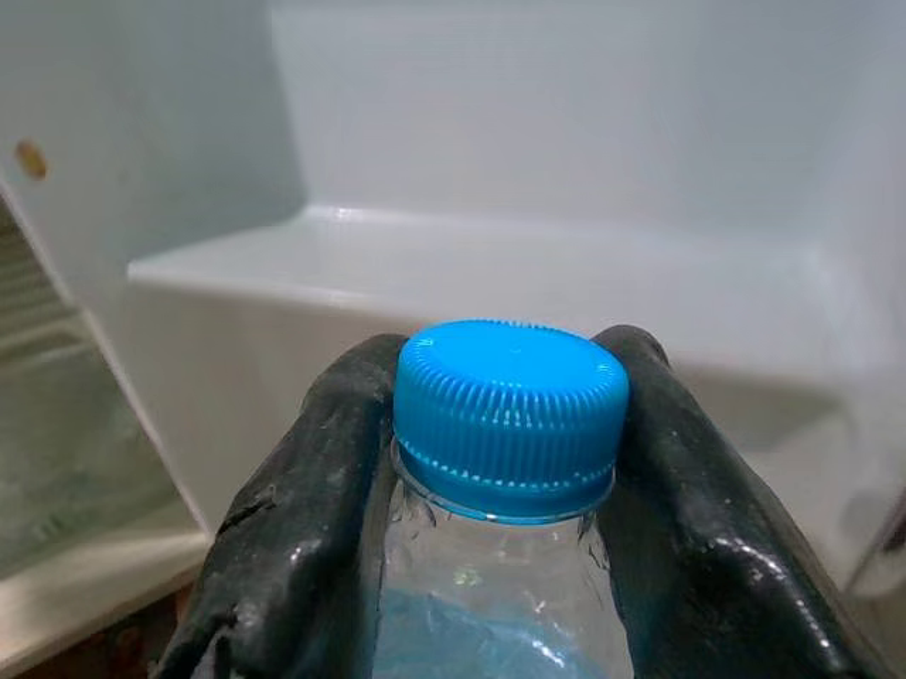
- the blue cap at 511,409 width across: 2.8 centimetres
